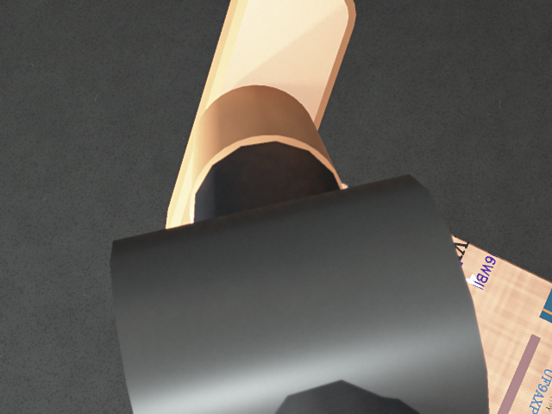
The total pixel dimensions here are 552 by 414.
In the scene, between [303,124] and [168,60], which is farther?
[168,60]

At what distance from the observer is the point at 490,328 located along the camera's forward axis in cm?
63.2

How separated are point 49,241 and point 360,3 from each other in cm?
67.7

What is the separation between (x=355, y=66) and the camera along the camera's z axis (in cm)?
149.5

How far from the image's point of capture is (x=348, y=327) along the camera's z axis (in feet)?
0.456

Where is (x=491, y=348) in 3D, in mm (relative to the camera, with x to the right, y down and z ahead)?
(155, 102, 627)

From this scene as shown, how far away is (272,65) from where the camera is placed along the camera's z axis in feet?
0.940

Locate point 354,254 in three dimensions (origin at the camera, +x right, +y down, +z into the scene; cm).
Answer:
(1.3, 0.8, 14.4)

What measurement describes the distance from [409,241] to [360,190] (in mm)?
19

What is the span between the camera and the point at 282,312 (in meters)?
0.140

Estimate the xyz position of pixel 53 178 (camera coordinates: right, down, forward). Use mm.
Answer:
(-365, -47, 1425)

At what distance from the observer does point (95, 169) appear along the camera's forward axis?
4.692 feet

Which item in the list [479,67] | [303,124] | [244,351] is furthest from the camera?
[479,67]

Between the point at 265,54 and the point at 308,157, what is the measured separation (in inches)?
3.07

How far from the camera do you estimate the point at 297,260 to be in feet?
0.474

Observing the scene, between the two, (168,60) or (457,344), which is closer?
(457,344)

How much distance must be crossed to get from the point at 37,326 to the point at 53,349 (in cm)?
4.6

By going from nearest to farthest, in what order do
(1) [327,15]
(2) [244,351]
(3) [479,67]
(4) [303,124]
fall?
(2) [244,351]
(4) [303,124]
(1) [327,15]
(3) [479,67]

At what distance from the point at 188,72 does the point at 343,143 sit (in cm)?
29.8

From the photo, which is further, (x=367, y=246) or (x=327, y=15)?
(x=327, y=15)

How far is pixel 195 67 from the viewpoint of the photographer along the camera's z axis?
4.922ft

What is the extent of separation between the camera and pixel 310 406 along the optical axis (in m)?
0.137

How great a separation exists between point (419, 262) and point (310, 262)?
0.018 meters
